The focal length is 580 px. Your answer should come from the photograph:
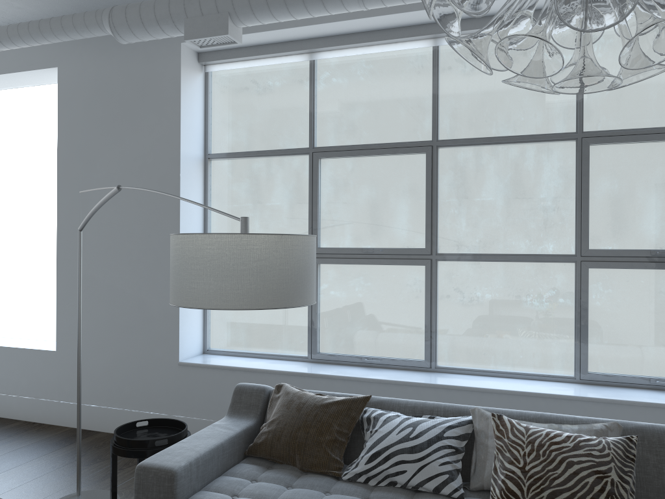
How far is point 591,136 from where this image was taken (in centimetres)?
358

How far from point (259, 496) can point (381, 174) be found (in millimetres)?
17342

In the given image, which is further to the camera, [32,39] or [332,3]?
[32,39]

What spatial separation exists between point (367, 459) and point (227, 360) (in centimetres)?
196

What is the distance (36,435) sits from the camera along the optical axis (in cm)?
435

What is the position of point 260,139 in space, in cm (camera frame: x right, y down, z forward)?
(-215, -326, 1707)

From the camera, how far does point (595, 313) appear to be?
20641 mm

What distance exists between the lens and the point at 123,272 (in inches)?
173

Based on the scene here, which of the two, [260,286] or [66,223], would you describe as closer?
[260,286]

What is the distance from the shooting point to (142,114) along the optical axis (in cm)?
435

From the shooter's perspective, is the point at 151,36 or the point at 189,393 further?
the point at 189,393

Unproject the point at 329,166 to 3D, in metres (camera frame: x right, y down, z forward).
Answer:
(-0.09, -2.57, 17.85)

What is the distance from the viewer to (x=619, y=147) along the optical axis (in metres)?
21.0

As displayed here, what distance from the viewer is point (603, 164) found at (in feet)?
69.0

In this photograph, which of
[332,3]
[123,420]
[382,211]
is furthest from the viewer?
[382,211]

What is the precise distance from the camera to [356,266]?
60.1 feet

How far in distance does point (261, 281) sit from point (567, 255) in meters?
2.70

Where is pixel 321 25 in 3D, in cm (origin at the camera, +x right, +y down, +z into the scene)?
(-7, -151, 387)

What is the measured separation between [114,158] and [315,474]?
9.73ft

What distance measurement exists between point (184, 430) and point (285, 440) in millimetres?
507

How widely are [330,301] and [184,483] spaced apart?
1541cm

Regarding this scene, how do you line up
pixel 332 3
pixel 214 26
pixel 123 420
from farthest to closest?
pixel 123 420, pixel 214 26, pixel 332 3

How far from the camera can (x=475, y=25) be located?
3.73 metres
